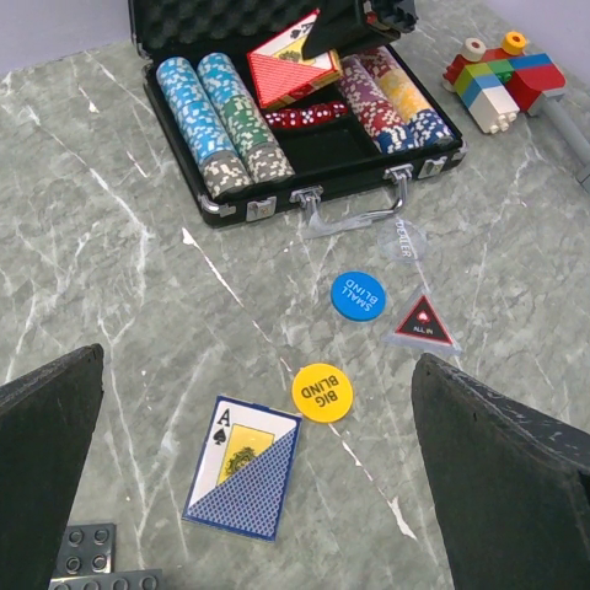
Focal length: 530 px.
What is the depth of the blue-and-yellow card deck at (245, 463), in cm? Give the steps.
True size ≈ 8.9 cm
Endpoints: (227, 530), (261, 406)
Apparent size = √((261 - 227)² + (530 - 406)²) = 129 px
Depth = focal length · true size / apparent size = 530 · 8.9 / 129 = 36.6 cm
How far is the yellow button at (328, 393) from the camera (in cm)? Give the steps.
True size ≈ 5.0 cm
Endpoints: (291, 393), (353, 393)
Apparent size = 353 - 291 = 62 px
Depth = focal length · true size / apparent size = 530 · 5.0 / 62 = 42.7 cm
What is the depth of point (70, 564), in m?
0.34
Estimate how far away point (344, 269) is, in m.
0.50
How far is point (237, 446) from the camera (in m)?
0.38
